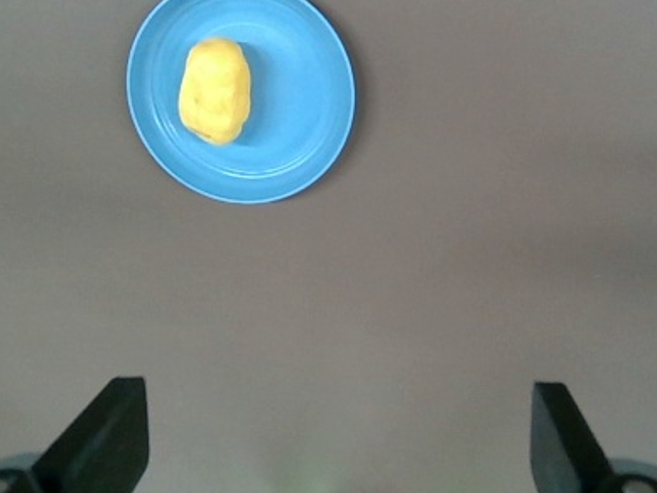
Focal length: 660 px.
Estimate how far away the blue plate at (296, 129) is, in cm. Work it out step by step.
Real size ≈ 19.9 cm
Opposite edges: (127, 89), (353, 89)
Apparent size = 353 - 127 = 226 px
Distance = focal length × real size / apparent size = 660 × 19.9 / 226 = 58.1 cm
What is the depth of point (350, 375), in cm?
65.6
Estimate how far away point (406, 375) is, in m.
0.653
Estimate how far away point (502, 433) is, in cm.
66.5
